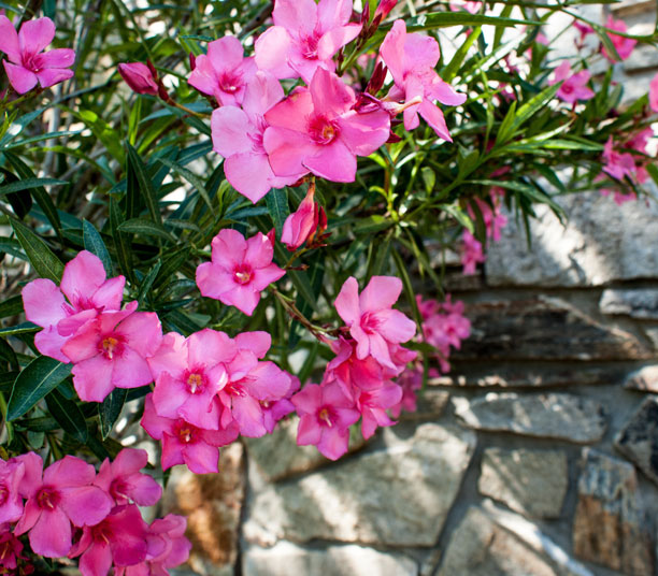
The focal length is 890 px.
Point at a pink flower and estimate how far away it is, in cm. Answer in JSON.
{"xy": [248, 139], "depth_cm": 35.8}
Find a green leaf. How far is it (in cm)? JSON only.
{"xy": [36, 384], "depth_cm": 36.9}
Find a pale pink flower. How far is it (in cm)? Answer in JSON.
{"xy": [323, 130], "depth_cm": 33.3}
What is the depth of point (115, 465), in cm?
40.7
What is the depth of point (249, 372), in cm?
37.9
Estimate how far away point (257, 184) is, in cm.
35.3
